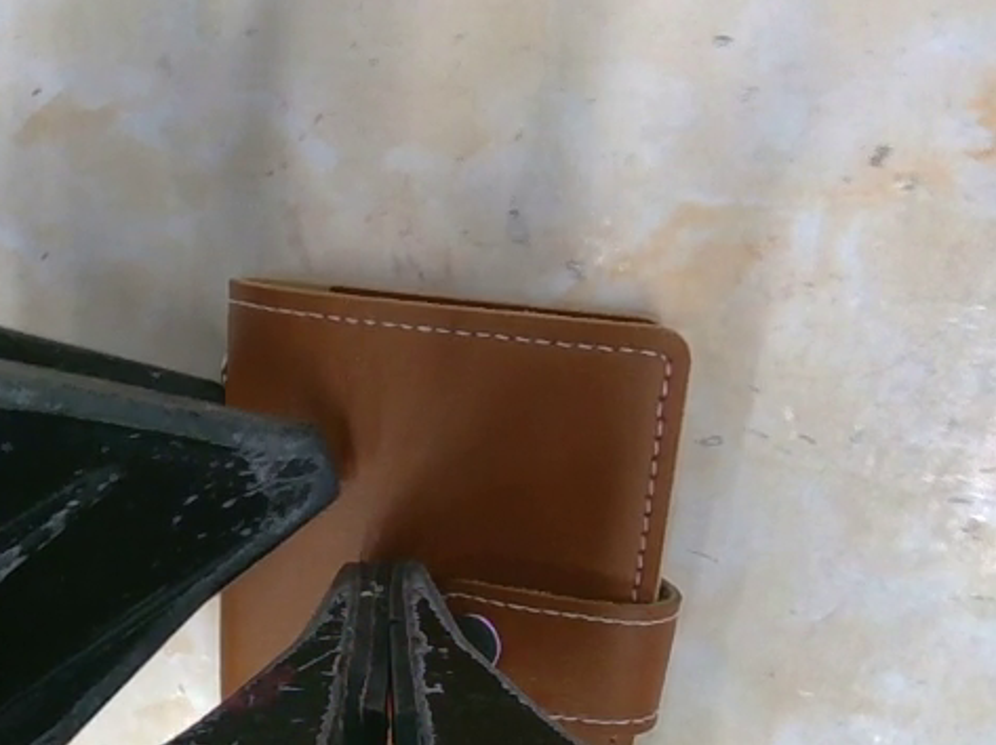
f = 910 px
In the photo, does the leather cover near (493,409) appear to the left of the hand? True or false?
False
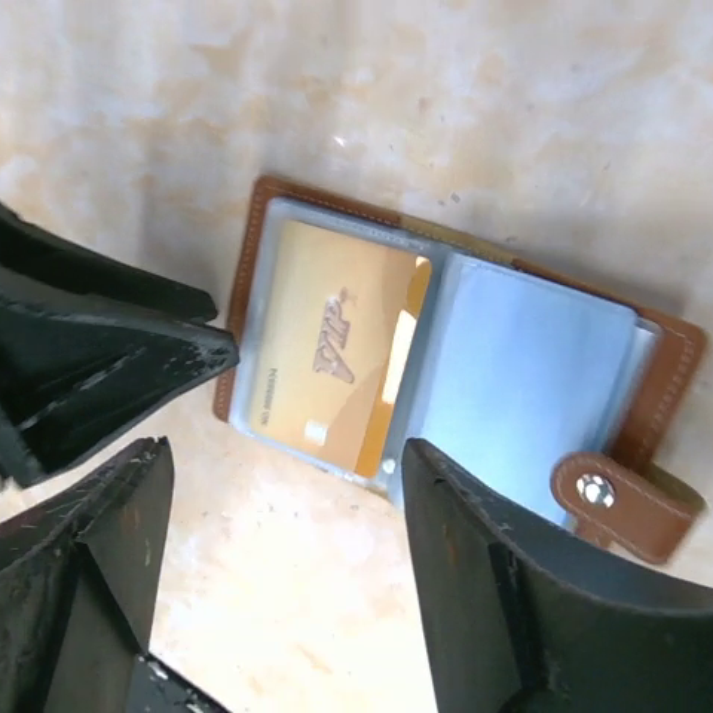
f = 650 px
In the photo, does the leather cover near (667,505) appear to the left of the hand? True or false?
False
